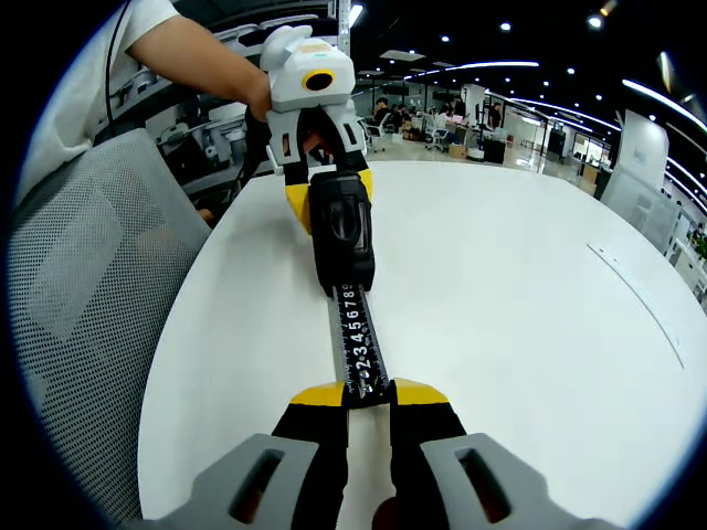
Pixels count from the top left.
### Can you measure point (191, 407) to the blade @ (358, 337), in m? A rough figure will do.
Somewhere around 0.13 metres.

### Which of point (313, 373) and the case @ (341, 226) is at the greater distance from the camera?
The farther one is the case @ (341, 226).

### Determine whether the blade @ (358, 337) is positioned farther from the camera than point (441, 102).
No

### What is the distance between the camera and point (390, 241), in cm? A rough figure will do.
Roughly 25 centimetres.

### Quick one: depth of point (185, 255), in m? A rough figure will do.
Around 0.23 metres.

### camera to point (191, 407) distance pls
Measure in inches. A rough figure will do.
Estimated at 4 inches.

